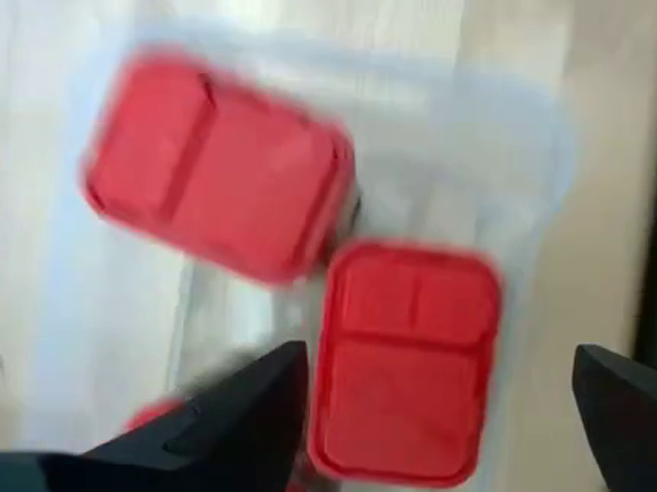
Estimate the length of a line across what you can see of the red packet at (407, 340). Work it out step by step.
True span ≈ 7.0 cm
Edges: (386, 484), (422, 245)
Span in the image = √((422 − 386)² + (484 − 245)²) = 242 px
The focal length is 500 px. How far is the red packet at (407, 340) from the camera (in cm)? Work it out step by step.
Distance = focal length × true span / span in the image = 500 × 7.0 / 242 = 14.5 cm
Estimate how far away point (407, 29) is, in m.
0.220
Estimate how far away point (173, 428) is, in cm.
6.7
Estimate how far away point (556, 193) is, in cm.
22.8
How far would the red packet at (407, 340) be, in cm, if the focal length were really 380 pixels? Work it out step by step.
Distance = focal length × true span / span in the image = 380 × 7.0 / 242 = 11.0 cm
